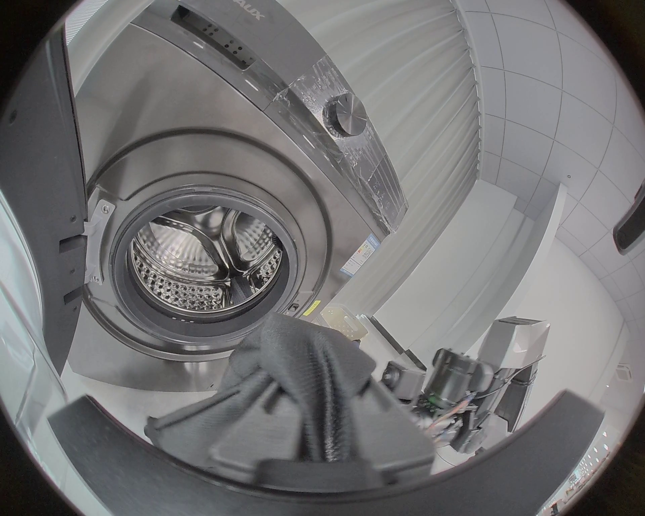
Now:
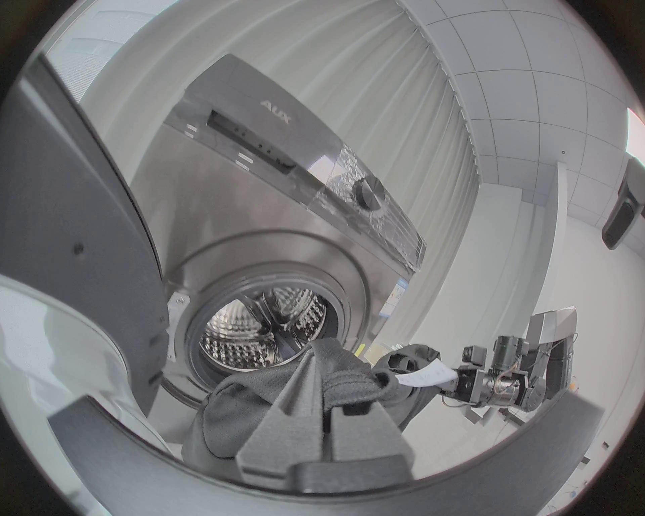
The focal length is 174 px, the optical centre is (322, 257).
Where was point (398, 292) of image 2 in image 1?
[366, 249]
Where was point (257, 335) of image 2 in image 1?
[213, 278]
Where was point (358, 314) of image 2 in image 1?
[316, 265]
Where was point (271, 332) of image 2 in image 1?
[228, 278]
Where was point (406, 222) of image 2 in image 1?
[389, 169]
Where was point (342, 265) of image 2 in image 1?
[301, 198]
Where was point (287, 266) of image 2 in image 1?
[231, 181]
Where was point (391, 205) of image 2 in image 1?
[374, 142]
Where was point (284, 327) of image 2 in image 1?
[243, 273]
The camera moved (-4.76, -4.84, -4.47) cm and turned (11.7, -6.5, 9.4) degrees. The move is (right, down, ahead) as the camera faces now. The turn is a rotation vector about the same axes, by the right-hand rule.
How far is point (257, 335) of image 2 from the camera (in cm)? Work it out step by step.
In image 1: (213, 278)
Lens distortion: too large to triangulate
Depth ~ 59.0 cm
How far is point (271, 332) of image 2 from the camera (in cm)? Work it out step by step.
In image 1: (228, 278)
Lens distortion: too large to triangulate
Depth ~ 62.8 cm
